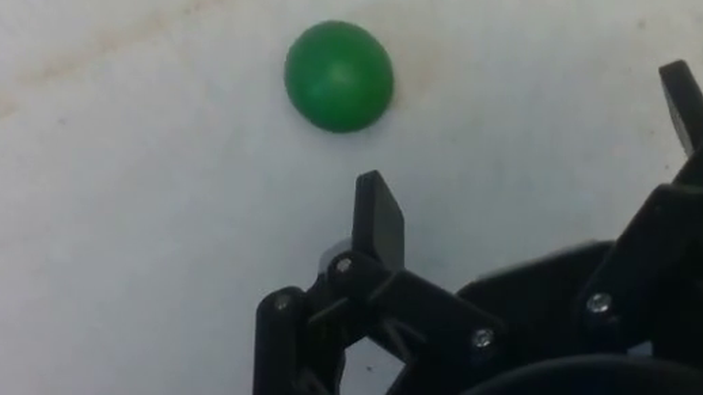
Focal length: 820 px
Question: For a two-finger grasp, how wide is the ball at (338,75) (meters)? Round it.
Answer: 0.04 meters.

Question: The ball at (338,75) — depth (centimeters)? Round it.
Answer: 31 centimeters.

